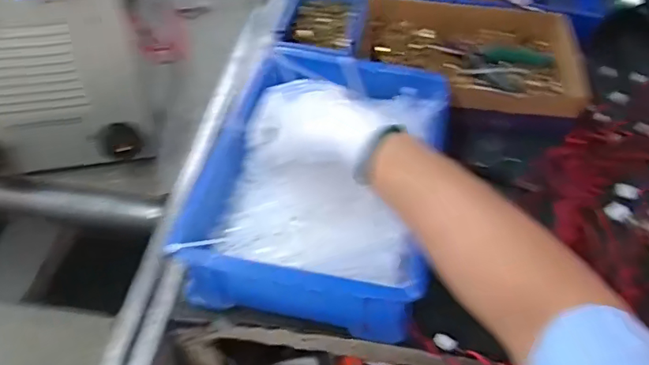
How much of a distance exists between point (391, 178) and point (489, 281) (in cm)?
10.2

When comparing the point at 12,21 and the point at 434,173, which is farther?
the point at 12,21

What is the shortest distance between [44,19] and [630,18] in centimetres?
80.6

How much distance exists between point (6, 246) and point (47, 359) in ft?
1.556

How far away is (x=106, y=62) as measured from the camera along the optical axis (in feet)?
1.615

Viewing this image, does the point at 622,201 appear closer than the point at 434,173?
No

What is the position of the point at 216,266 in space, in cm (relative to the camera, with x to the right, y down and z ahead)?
(-8.7, 6.8, 43.1)

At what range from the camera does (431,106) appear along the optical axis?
0.575 meters

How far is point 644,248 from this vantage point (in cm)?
52.7

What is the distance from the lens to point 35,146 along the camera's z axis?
22.10 inches

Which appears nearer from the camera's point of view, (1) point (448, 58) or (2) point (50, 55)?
(2) point (50, 55)

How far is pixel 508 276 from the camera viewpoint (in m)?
0.362

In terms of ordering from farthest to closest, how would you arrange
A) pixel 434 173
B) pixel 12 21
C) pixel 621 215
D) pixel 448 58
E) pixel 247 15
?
pixel 247 15
pixel 448 58
pixel 621 215
pixel 12 21
pixel 434 173

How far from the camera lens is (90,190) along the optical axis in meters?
0.602

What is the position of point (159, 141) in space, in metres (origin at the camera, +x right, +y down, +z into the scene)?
(-0.212, -0.053, 0.687)

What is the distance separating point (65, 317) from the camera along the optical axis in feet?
1.622

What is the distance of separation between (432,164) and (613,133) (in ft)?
1.270

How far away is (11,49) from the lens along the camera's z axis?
1.528 feet

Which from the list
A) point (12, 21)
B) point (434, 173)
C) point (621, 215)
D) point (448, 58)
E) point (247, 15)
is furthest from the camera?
point (247, 15)

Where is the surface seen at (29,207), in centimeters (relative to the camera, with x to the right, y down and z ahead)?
(-32.9, 2.8, 59.6)

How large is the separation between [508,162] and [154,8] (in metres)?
0.556

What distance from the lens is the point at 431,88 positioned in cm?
56.8

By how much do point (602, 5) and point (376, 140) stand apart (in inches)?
19.17
